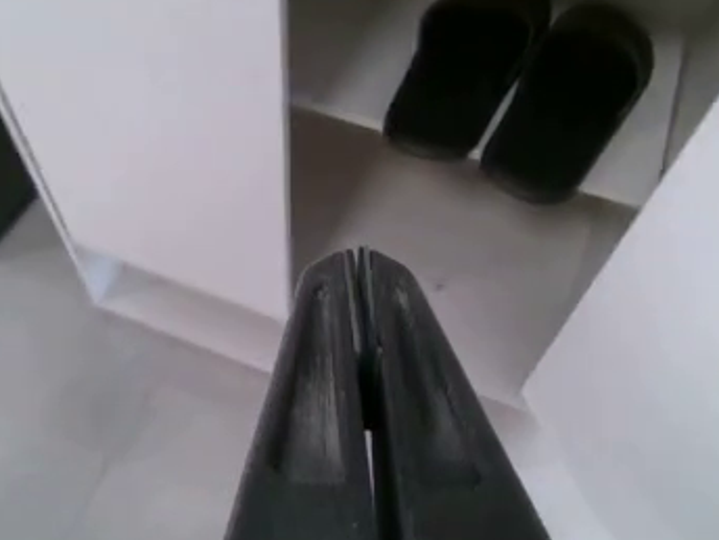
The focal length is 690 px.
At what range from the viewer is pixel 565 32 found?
0.59 meters

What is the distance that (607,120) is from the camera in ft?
1.83

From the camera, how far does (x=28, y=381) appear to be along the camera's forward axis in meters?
0.83

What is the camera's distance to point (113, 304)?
0.89 metres

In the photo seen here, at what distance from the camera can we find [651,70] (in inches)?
23.12
